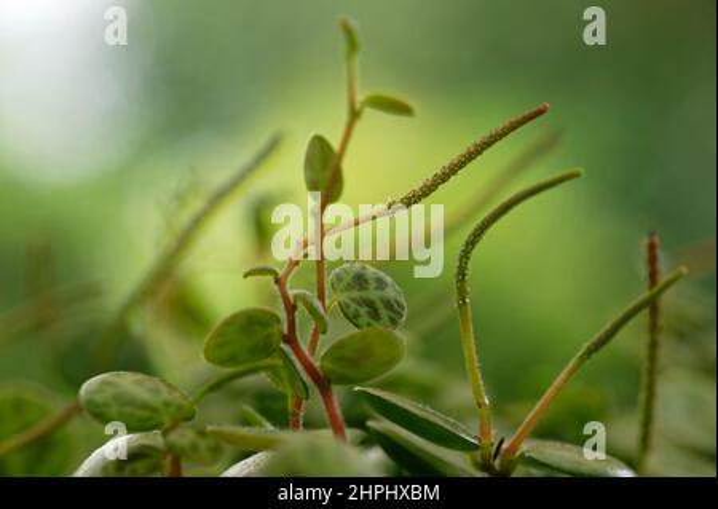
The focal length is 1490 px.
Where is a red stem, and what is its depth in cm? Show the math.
Location: (307, 359)
Endpoints: (280, 278), (342, 439)
Apparent size = √((342 - 280)² + (439 - 278)²) = 173 px
Actual size ≈ 1.6 cm
Distance from the camera = focal length · actual size / apparent size = 1490 · 1.6 / 173 = 13.8 cm
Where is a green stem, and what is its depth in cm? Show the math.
Location: (324, 205)
Endpoints: (295, 428), (353, 51)
Apparent size = √((353 - 295)² + (428 - 51)²) = 381 px
Actual size ≈ 3.6 cm
Distance from the camera = focal length · actual size / apparent size = 1490 · 3.6 / 381 = 14.1 cm
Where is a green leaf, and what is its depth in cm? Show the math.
Location: (420, 420)
Endpoints: (355, 390), (477, 447)
Apparent size = √((477 - 355)² + (447 - 390)²) = 135 px
Actual size ≈ 1.3 cm
Distance from the camera = focal length · actual size / apparent size = 1490 · 1.3 / 135 = 14.3 cm
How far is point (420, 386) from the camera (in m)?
0.220
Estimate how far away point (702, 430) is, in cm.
22.2
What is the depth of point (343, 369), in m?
0.138
